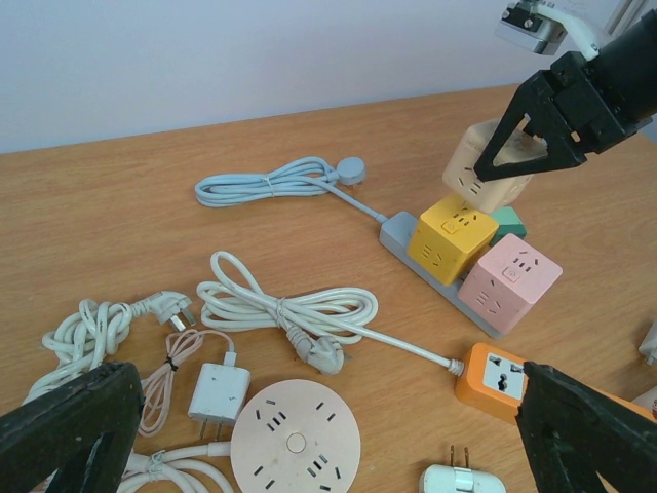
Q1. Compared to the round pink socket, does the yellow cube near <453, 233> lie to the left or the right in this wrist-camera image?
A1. Right

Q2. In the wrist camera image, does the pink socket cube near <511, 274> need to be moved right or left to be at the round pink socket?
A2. Left

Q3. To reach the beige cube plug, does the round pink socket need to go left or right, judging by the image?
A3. Right

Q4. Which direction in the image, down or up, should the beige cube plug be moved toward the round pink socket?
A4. Down

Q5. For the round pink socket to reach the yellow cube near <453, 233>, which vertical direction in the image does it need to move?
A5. Up

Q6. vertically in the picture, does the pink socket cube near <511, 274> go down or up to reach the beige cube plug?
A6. Up

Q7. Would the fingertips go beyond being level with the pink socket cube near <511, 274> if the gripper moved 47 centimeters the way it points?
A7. Yes

